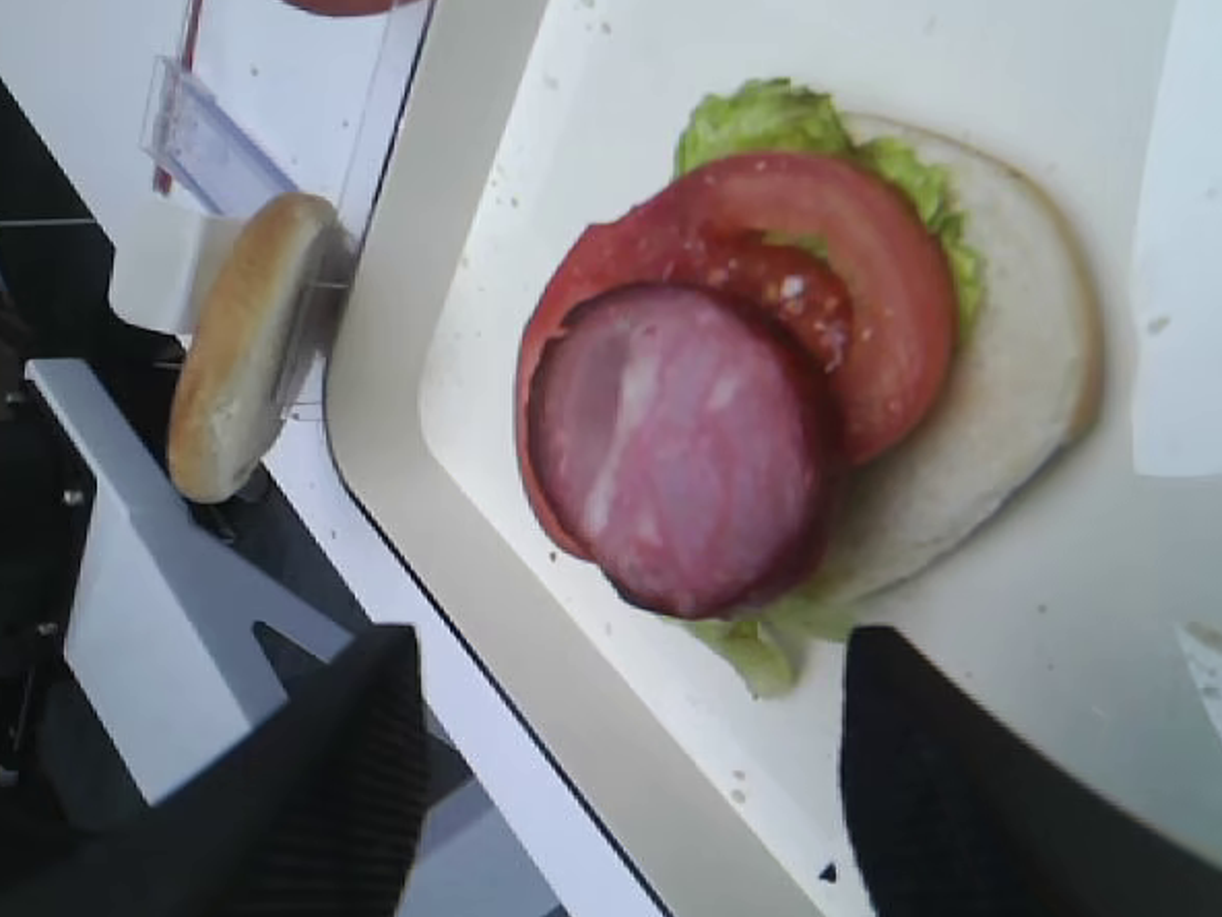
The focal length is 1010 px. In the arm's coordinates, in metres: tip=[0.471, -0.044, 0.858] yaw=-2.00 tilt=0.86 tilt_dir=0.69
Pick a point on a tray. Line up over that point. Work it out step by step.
Tray: at (1068, 612)
Where the gripper would land: (970, 603)
Offset right in the picture ~ 0.016 m
Offset up in the picture ~ 0.001 m
Picture right, in the arm's axes = (cos(yaw), sin(yaw)) = (cos(-2.00), sin(-2.00)) = (-0.416, -0.909)
Picture up, in the arm's axes = (-sin(yaw), cos(yaw)) = (0.909, -0.416)
Move = offset right * picture right + offset up * picture up = 0.016 * (-0.416, -0.909) + 0.001 * (0.909, -0.416) = (-0.006, -0.015) m
Target = tip + move = (0.471, -0.044) + (-0.006, -0.015) = (0.465, -0.059) m
Distance to move = sqrt((-0.006)**2 + (-0.015)**2) = 0.016 m
Already lined up (within 0.02 m)? 0.016 < 0.02, so yes
